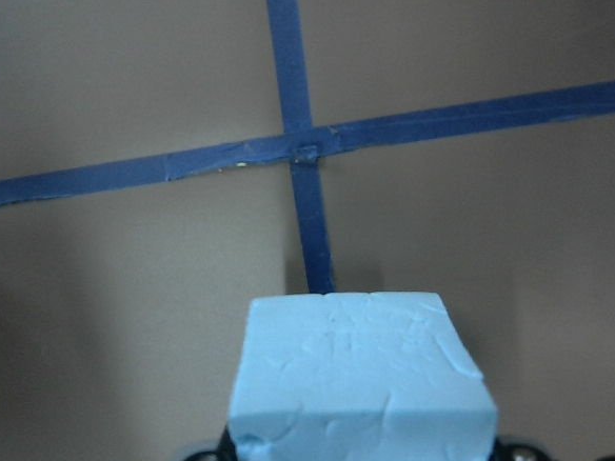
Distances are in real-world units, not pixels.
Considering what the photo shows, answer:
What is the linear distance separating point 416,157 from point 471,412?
0.279ft

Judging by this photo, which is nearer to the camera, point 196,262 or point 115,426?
point 196,262

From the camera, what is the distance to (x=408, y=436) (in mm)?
122

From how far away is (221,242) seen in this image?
0.599 feet

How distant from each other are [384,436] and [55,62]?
16.6cm

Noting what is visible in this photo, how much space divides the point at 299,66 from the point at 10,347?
165 mm

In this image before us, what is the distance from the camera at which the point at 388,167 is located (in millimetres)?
169

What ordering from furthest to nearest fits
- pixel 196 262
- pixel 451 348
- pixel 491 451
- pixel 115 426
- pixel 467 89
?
pixel 115 426, pixel 196 262, pixel 467 89, pixel 451 348, pixel 491 451

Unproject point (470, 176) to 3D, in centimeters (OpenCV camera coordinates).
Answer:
(5.6, -1.9, 16.7)

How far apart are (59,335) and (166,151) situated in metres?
0.090

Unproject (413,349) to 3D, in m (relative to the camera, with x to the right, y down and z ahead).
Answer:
(0.030, 0.034, 0.139)

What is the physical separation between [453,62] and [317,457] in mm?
127

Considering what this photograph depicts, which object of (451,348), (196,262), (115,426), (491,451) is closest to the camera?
(491,451)

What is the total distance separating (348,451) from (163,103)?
0.129 meters

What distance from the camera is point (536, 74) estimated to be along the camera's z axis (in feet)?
0.516

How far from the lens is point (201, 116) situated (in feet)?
0.569

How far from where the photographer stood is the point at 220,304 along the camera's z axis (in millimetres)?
188

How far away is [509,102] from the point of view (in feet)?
0.526

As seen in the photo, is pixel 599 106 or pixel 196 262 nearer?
pixel 599 106

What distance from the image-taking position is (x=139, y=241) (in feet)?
0.612

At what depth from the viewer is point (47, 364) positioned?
203mm

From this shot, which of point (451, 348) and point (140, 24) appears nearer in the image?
point (451, 348)

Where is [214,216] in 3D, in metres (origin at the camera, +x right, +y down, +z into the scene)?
(-0.034, -0.005, 0.181)
